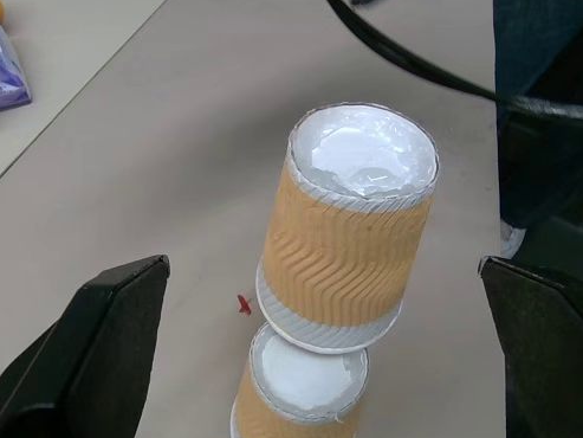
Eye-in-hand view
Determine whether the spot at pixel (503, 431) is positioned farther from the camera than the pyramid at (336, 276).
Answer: yes
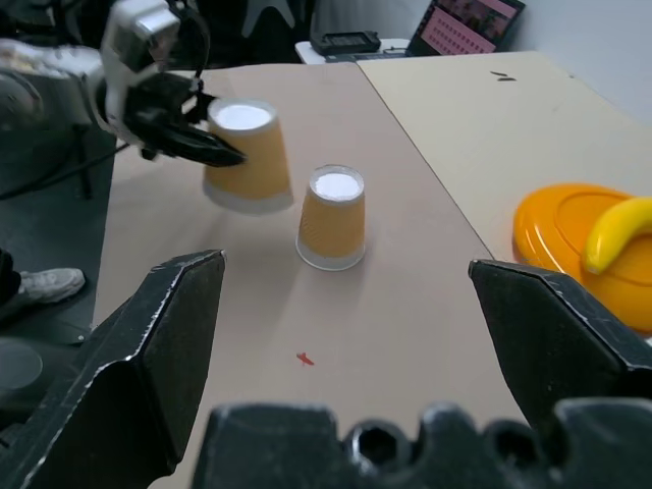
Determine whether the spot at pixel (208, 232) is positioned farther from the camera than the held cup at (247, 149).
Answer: yes
